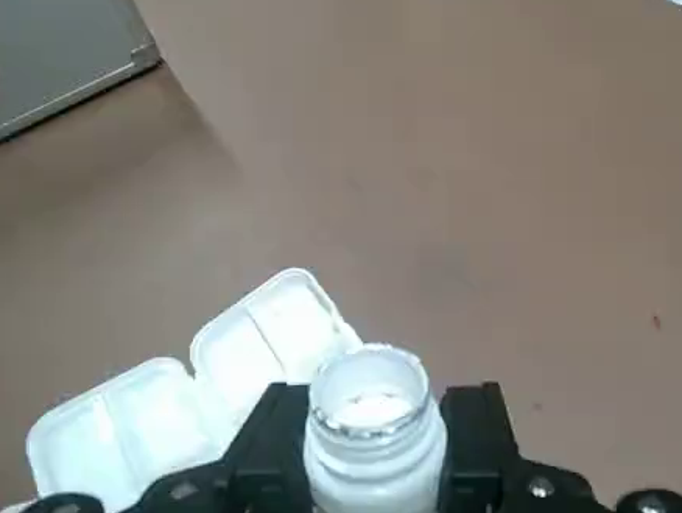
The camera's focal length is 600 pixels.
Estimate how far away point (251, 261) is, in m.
0.359
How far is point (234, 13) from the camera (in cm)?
52.3
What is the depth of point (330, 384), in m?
0.119
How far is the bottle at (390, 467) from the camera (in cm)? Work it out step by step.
Physical size ≈ 2.6 cm
Opposite edges: (305, 467), (441, 467)
Apparent size = 441 − 305 = 136 px
Depth = focal length × physical size ÷ apparent size = 600 × 2.6 ÷ 136 = 11.5 cm
